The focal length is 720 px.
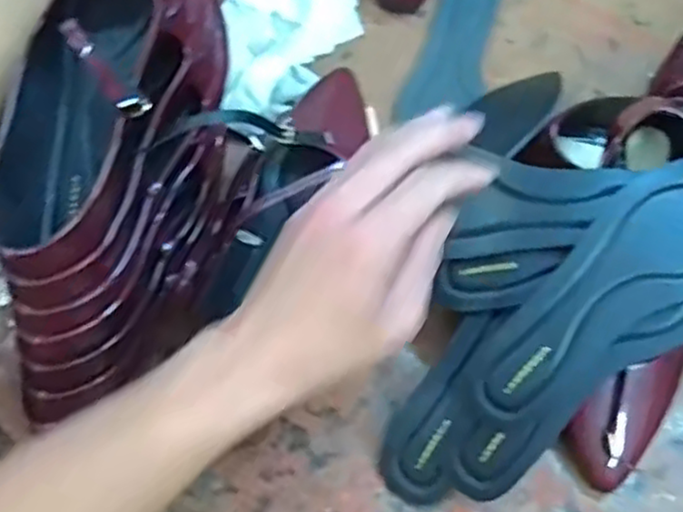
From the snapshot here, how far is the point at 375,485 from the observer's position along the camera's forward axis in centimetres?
50.1

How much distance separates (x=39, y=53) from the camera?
0.440 m

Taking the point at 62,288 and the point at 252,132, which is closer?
the point at 62,288

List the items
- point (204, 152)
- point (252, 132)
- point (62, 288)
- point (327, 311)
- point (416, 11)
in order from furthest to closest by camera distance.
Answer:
point (416, 11)
point (252, 132)
point (204, 152)
point (62, 288)
point (327, 311)

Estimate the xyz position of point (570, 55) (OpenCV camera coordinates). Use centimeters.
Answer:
(21.2, -18.5, 64.3)

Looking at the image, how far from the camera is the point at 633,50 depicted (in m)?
0.647

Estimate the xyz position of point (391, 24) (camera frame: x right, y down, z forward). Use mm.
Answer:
(49, -223, 678)

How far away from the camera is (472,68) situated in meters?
0.635

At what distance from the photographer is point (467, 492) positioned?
0.472m

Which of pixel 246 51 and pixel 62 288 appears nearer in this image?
pixel 62 288

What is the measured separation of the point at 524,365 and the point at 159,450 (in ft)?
0.752

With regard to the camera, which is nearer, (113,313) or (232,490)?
(113,313)

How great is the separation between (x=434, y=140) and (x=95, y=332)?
0.241 m

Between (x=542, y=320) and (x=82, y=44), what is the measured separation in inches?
12.33

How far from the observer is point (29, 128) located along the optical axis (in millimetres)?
436

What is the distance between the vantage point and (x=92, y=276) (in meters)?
0.422

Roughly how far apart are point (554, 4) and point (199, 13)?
0.382 metres

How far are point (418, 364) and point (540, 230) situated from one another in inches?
5.13

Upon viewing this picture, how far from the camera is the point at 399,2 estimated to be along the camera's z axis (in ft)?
2.183

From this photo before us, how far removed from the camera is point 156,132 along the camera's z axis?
1.442 ft

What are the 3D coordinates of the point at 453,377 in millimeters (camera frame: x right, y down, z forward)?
(76, 81, 485)

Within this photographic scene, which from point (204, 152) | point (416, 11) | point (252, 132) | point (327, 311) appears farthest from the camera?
point (416, 11)

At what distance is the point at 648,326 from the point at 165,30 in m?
0.350
